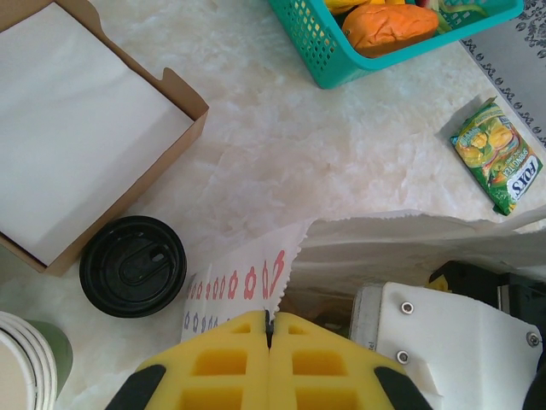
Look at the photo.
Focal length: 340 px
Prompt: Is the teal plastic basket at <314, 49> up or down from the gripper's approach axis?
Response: up

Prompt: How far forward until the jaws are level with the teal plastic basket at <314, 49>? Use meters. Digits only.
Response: 0.389

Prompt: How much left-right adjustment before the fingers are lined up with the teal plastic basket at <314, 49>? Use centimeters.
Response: right 5.5

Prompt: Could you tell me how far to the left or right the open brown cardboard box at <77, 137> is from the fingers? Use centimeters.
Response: left 18.8

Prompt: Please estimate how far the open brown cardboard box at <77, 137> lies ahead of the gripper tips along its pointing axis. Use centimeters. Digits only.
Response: 25.1

